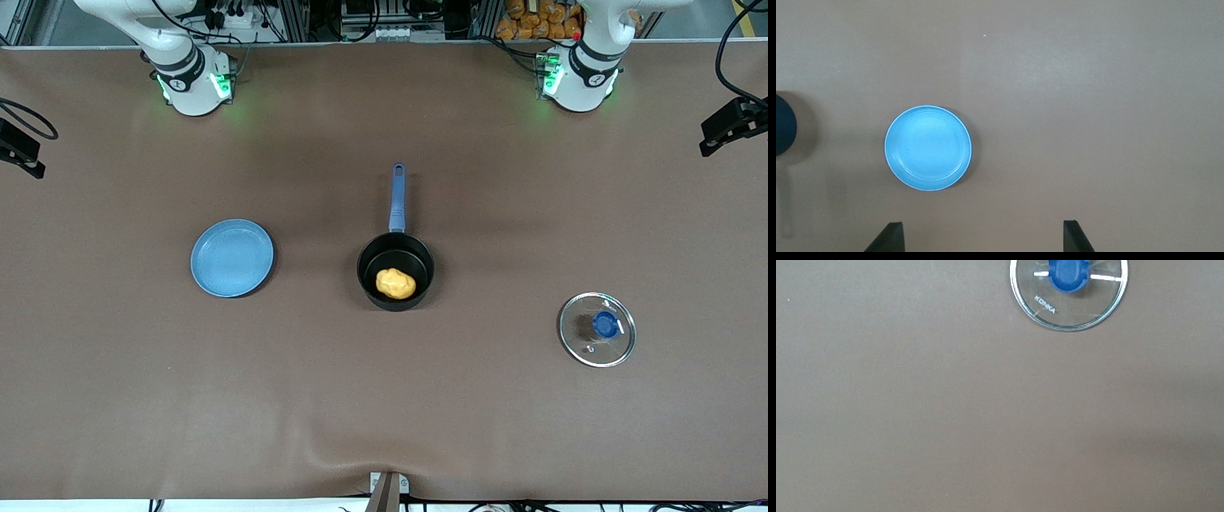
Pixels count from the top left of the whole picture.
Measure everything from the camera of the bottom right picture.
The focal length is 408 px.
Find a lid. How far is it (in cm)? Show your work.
Location: (1068, 271)
Endpoints: (1010, 271), (1127, 271)
Size in the image = 1127 - 1010 = 117 px
Actual size ~ 17.1 cm
Distance from the camera = focal length * actual size / size in the image = 408 * 17.1 / 117 = 59.6 cm
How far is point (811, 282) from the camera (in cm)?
61.8
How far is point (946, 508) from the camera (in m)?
0.689
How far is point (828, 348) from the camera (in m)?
0.639
